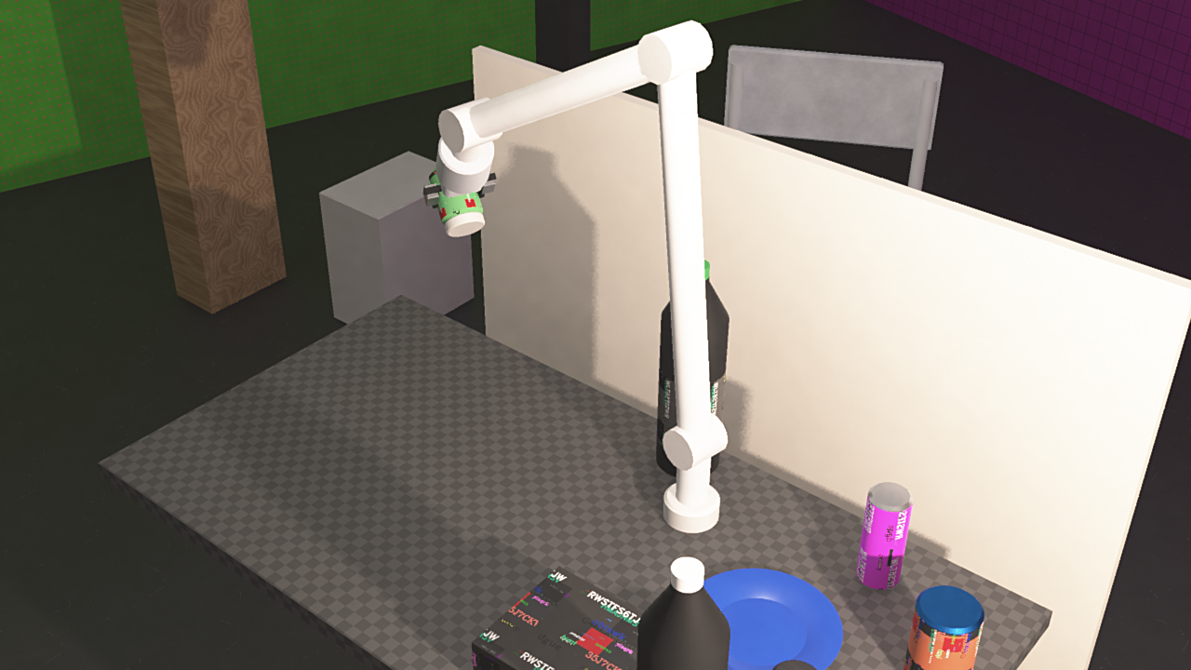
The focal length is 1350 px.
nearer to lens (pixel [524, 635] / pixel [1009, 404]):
pixel [524, 635]
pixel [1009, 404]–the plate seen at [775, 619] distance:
0.5 metres
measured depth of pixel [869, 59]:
2.7 metres
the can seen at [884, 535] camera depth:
1.6 metres
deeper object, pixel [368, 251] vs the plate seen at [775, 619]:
pixel [368, 251]
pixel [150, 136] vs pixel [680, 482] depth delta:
1.5 metres
